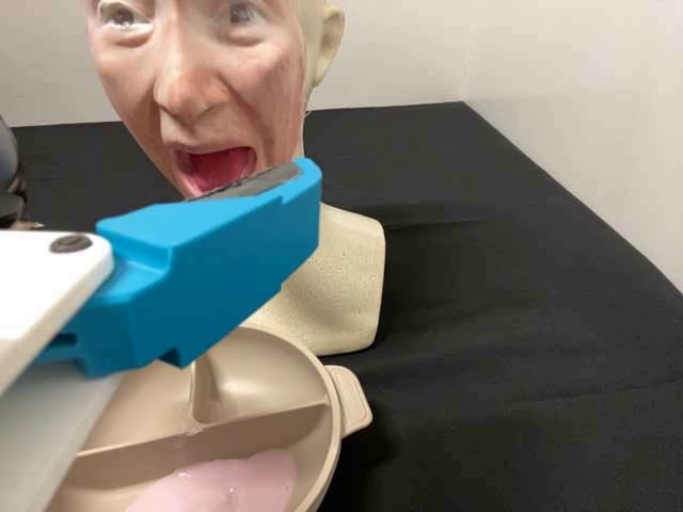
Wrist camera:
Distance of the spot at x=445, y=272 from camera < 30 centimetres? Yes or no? no
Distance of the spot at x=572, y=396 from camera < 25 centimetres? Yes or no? no
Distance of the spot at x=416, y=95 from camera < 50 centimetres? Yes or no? no
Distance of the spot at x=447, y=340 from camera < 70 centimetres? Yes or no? yes
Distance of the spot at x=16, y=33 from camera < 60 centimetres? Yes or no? no
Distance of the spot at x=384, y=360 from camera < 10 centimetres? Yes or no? no
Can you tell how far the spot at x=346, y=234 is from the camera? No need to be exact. 38 centimetres
